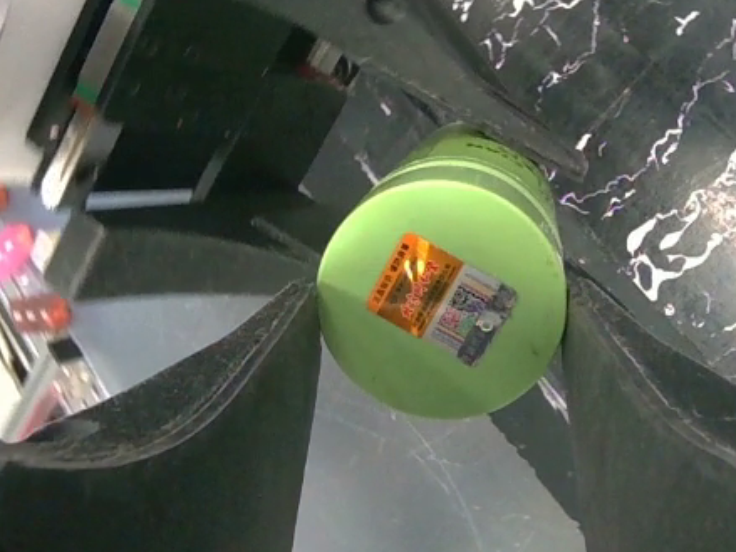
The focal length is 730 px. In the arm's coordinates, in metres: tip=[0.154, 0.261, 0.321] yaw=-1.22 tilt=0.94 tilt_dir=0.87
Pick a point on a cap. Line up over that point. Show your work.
Cap: pixel (443, 292)
Going straight down, the gripper lands at: (441, 291)
Gap right in the picture ≈ 0.005 m
Gap up in the picture ≈ 0.001 m
Picture right, in the arm's axes = (cos(yaw), sin(yaw)) = (cos(-1.22), sin(-1.22)) = (0.344, -0.939)
Picture up, in the arm's axes = (-sin(yaw), cos(yaw)) = (0.939, 0.344)
Move = gap right × picture right + gap up × picture up = 0.005 × (0.344, -0.939) + 0.001 × (0.939, 0.344) = (0.003, -0.004) m
New position = tip + move = (0.154, 0.261) + (0.003, -0.004) = (0.157, 0.257) m
Length of the move = √(0.003² + (-0.004)²) = 0.005 m
Already lined up (within 0.02 m)? 0.005 < 0.02, so yes
